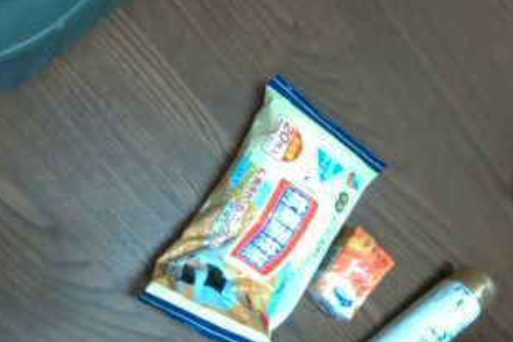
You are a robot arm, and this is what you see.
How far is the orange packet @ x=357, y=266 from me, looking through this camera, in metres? 0.497
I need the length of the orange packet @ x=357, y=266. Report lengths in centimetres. 7.9
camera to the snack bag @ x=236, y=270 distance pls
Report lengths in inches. 18.2
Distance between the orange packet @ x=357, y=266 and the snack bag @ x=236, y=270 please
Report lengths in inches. 4.5
